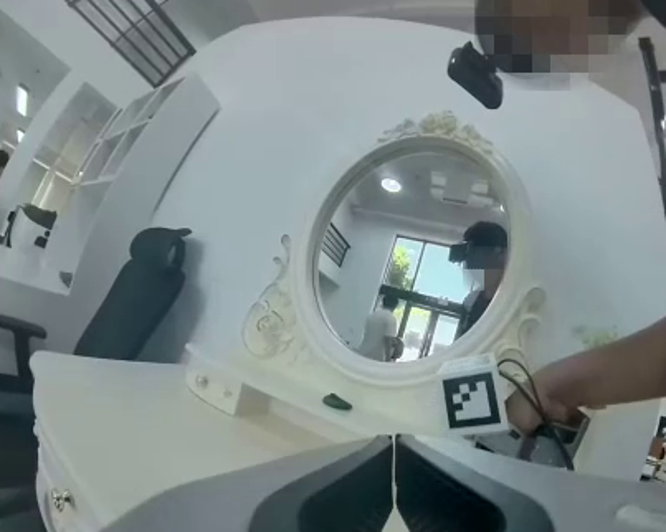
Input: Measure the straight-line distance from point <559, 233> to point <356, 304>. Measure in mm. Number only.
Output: 520
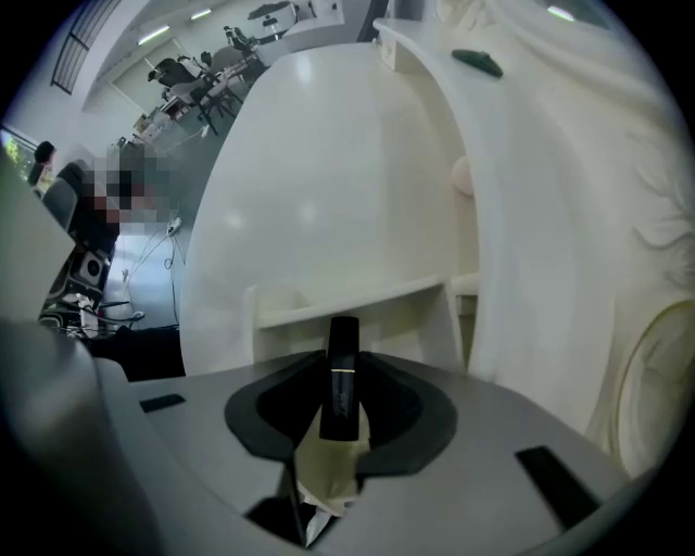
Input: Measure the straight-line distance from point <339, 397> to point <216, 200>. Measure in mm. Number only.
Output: 259
